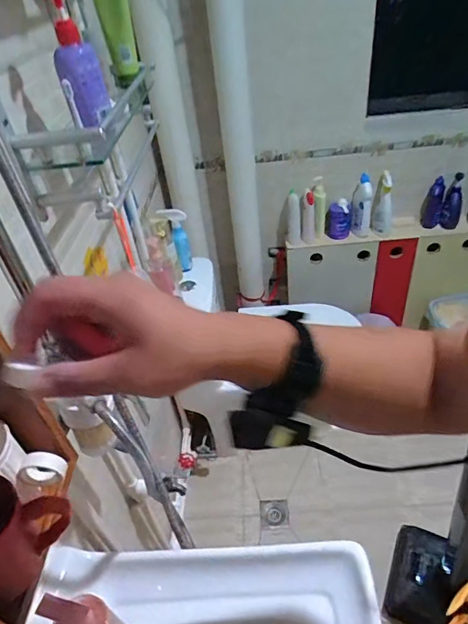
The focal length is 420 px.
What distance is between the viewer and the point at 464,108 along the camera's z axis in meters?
1.462

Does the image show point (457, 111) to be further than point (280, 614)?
Yes

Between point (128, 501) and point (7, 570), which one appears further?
point (128, 501)

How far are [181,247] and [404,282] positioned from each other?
1024mm

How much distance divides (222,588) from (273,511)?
3.233ft

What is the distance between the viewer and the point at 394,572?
1.294m

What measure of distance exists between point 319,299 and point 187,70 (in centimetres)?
109.8

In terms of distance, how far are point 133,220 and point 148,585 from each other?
847 mm

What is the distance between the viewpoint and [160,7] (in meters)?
1.183

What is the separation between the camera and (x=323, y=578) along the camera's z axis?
0.626m

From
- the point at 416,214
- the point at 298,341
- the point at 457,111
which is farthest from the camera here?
the point at 416,214

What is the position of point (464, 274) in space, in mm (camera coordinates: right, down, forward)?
(976, -158, 1752)

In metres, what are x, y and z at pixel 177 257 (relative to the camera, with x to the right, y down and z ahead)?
(-0.180, -0.175, 1.356)

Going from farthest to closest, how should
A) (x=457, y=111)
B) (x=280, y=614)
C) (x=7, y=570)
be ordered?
(x=457, y=111) > (x=280, y=614) > (x=7, y=570)

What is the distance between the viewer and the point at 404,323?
6.607 ft

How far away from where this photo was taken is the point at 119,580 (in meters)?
0.644

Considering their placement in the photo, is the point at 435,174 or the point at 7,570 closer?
the point at 7,570

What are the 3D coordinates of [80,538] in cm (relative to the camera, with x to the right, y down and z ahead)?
(-27.5, 40.8, 75.2)

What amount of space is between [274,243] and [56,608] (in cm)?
157.7

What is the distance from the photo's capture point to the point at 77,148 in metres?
0.577

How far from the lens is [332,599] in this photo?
0.613 m

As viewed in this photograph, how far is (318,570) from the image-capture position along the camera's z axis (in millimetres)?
631

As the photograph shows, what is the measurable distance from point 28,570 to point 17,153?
51.8cm
